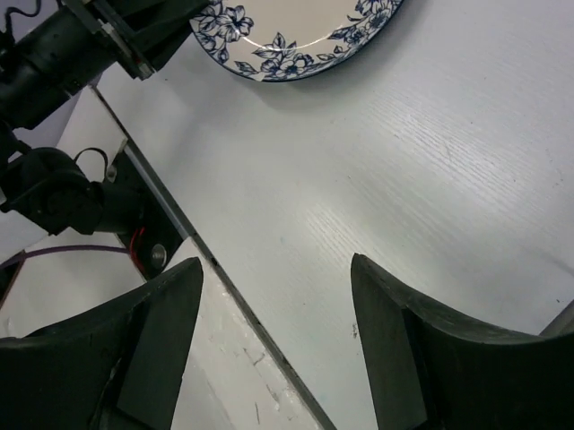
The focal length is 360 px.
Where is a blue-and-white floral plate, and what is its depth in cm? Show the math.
Location: (273, 40)
Edges: (198, 40), (369, 40)
Size in pixels = 369 - 198 = 171 px
Real size ~ 15.6 cm
Depth = focal length * real size / size in pixels = 360 * 15.6 / 171 = 32.8 cm
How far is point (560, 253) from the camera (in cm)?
21.7
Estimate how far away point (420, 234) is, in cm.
26.7
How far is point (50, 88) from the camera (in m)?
0.311
